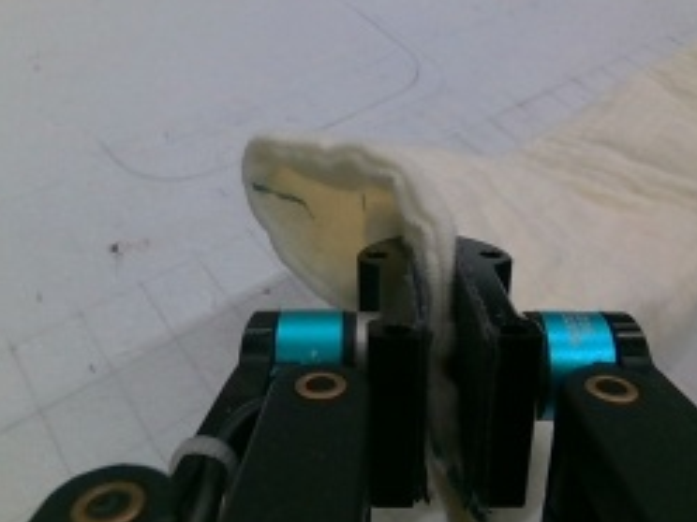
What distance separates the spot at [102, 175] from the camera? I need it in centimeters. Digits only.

22.3

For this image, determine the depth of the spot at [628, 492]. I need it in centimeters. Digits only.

5.5

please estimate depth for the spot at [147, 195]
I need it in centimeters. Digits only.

21.9

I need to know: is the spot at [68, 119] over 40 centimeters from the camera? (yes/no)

no

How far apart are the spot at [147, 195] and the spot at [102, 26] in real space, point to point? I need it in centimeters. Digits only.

11.5

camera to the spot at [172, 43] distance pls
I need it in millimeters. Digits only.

280

